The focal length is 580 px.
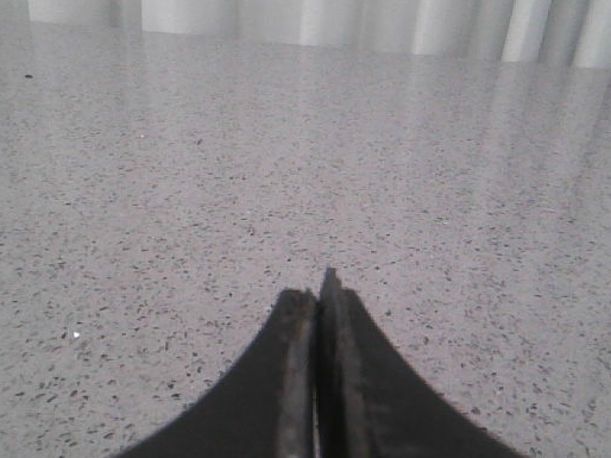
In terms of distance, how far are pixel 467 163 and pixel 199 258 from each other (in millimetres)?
204

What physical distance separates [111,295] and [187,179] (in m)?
0.11

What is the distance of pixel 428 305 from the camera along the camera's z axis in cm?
24.8

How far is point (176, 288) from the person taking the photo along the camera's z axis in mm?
247

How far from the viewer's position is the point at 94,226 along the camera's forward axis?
28.5 centimetres

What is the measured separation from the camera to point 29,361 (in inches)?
8.13

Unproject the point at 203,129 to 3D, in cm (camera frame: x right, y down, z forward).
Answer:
(-7.1, -7.0, 40.9)

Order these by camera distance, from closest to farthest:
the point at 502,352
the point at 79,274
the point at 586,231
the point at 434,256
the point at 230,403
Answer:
the point at 230,403, the point at 502,352, the point at 79,274, the point at 434,256, the point at 586,231

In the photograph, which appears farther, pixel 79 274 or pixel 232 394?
pixel 79 274

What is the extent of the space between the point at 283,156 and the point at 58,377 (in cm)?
21.2

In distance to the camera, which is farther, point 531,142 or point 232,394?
point 531,142

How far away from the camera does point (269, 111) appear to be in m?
0.45

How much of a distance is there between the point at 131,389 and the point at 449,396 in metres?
0.11

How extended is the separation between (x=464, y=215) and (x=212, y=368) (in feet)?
0.57

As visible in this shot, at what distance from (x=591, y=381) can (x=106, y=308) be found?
0.18 m

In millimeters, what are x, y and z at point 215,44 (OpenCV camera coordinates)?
(-99, -203, 638)

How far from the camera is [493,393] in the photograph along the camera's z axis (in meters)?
0.21

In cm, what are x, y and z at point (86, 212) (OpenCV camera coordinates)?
(-11.0, -0.9, 29.6)

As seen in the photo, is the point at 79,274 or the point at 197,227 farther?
the point at 197,227

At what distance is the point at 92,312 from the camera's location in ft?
0.76

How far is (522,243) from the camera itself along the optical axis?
0.976 feet

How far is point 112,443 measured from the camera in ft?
0.59

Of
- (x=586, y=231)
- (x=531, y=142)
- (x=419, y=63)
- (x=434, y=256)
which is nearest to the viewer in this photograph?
(x=434, y=256)
